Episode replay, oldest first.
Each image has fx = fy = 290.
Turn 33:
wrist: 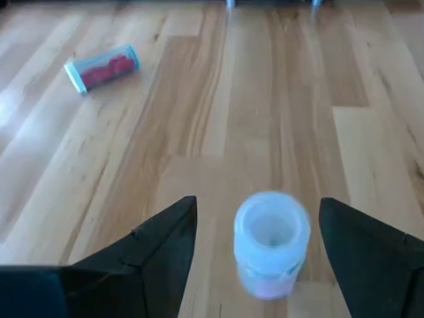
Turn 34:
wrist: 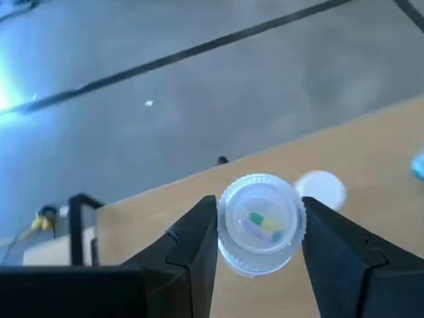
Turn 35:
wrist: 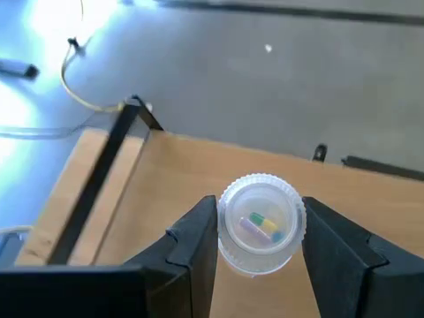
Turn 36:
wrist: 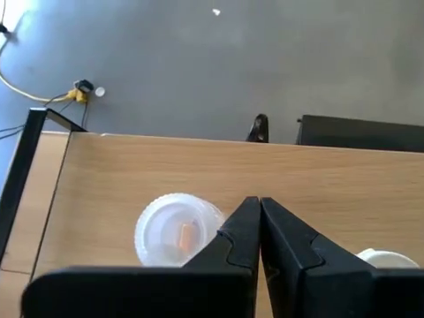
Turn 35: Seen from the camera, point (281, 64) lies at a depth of 142cm.
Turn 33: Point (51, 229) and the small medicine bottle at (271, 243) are 16cm apart.
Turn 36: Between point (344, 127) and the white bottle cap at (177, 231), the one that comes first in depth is the white bottle cap at (177, 231).
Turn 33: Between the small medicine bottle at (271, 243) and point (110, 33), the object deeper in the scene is point (110, 33).
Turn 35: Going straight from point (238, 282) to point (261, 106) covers 125cm.
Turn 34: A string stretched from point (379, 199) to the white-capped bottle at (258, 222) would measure 17cm.
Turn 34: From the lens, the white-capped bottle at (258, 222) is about 10cm away.
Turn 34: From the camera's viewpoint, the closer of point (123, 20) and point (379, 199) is point (379, 199).
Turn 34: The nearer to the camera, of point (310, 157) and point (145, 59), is point (310, 157).
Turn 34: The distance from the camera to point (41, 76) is 203cm.
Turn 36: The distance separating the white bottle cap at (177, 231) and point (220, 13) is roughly 153cm.
